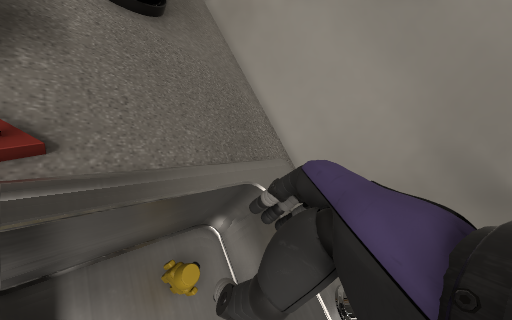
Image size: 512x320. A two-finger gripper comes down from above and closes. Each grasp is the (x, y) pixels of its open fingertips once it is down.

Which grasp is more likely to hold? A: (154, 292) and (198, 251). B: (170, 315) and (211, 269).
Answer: A

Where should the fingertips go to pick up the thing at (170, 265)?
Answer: [[160, 285], [201, 267]]

